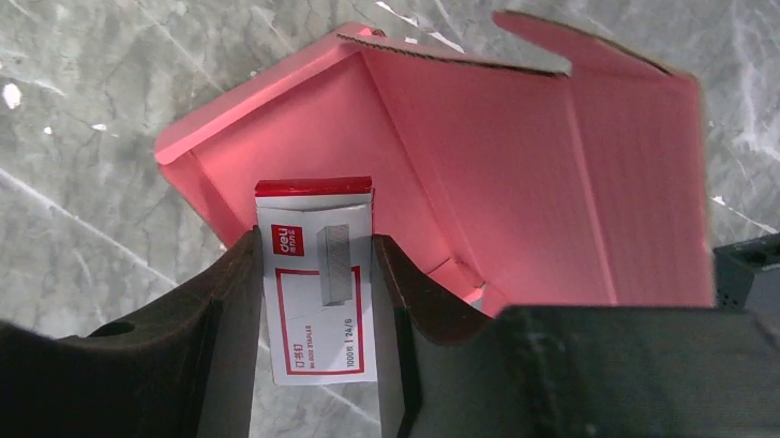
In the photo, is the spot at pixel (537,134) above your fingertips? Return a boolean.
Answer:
True.
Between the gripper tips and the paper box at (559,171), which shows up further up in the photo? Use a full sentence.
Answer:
The paper box at (559,171) is further up in the photo.
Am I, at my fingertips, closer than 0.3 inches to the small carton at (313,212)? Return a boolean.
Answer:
False
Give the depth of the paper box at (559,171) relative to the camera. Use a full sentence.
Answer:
Seen from the camera, the paper box at (559,171) lies at a depth of 3.9 inches.
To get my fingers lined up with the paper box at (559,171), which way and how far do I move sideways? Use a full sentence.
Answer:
The TCP must translate sideways to align with the paper box at (559,171), by 2.1 inches to the right.
